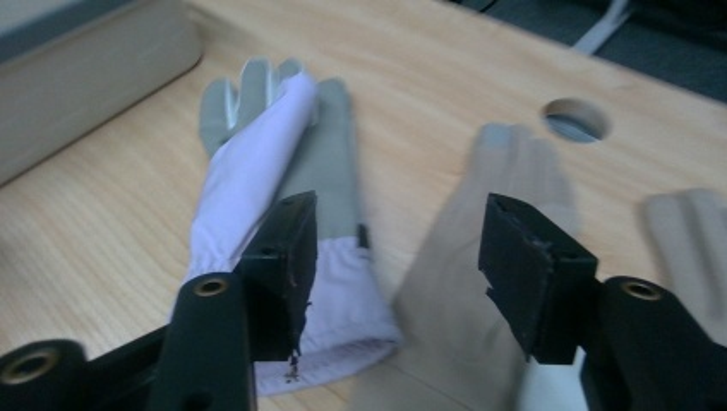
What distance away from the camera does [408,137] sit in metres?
0.283

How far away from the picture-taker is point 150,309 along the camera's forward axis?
8.47 inches

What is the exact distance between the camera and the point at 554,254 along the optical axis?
70 mm

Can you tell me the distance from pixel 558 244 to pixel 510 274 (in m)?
0.014

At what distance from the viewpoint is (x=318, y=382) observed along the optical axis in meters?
0.185

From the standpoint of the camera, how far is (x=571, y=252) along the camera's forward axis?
70 mm

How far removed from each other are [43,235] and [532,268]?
29.9 centimetres

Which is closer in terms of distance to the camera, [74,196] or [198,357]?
[198,357]

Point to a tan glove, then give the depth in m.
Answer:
[450, 273], 0.211 m

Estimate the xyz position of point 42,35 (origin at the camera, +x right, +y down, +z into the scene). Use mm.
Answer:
(-202, -107, 233)

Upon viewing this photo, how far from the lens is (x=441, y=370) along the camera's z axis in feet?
0.600

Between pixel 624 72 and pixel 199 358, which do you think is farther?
pixel 624 72

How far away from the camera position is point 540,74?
1.050ft

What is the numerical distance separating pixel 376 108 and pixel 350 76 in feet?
0.158

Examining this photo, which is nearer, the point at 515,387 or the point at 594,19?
the point at 515,387

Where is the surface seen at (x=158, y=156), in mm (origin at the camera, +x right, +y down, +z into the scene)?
(-154, -37, 280)

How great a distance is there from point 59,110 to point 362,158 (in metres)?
0.222

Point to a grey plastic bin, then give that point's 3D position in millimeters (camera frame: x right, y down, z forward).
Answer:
[88, 77], at (-201, -93, 270)

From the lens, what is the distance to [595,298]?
69 mm
